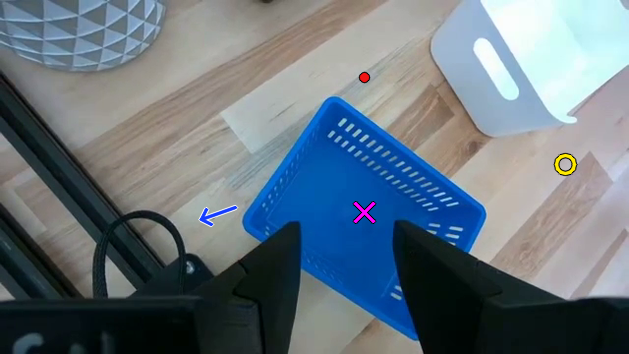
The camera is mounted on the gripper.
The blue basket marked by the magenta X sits twenty-eight centimetres from the camera.
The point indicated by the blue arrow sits twenty-five centimetres from the camera.
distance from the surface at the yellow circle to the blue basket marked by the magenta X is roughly twenty-four centimetres
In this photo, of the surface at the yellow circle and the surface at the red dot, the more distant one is the surface at the yellow circle.
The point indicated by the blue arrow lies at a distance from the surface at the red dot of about nineteen centimetres.
